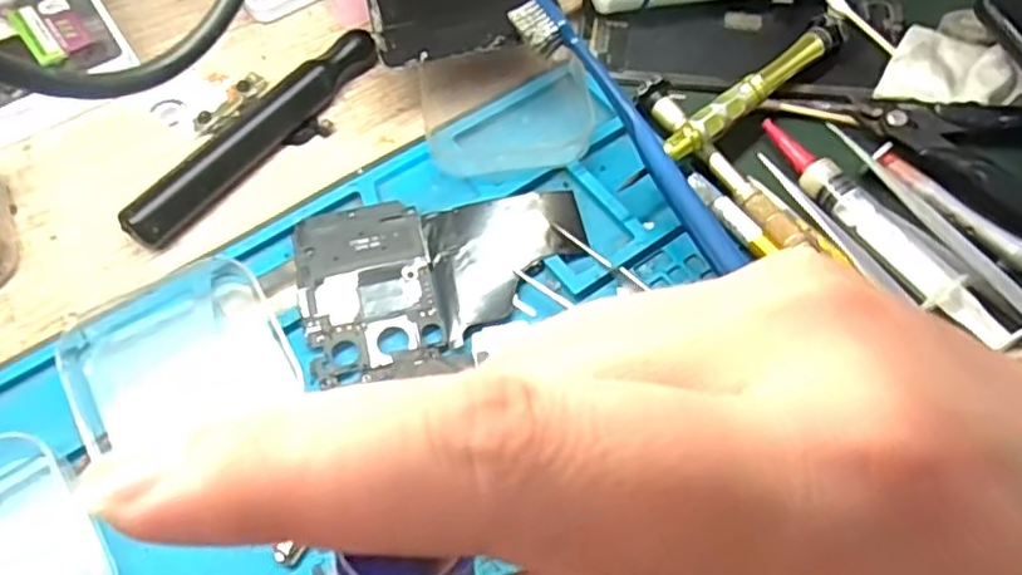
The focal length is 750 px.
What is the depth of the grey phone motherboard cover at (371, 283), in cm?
25.5
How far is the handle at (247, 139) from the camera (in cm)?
29.4
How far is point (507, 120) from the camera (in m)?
0.29
